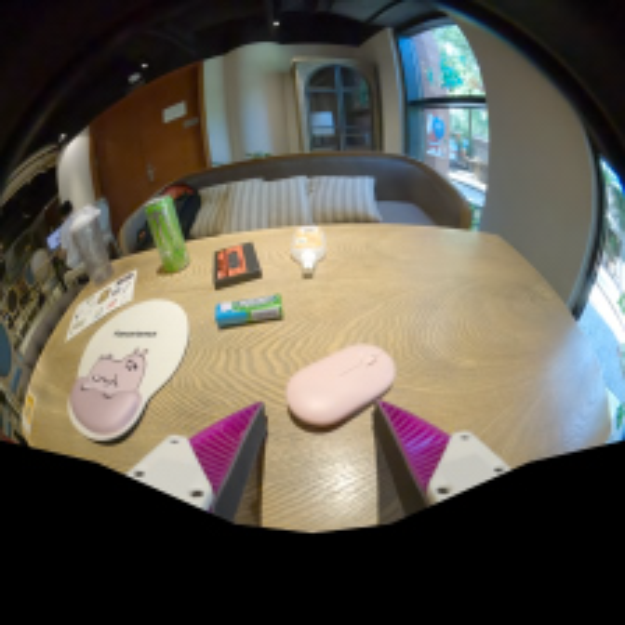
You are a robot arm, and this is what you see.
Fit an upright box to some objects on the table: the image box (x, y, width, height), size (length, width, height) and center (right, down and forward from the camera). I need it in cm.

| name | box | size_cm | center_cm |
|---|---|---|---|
| pink computer mouse | [287, 343, 109, 84] | [10.2, 5.4, 2.2] | [2.8, 6.5, 20.8] |

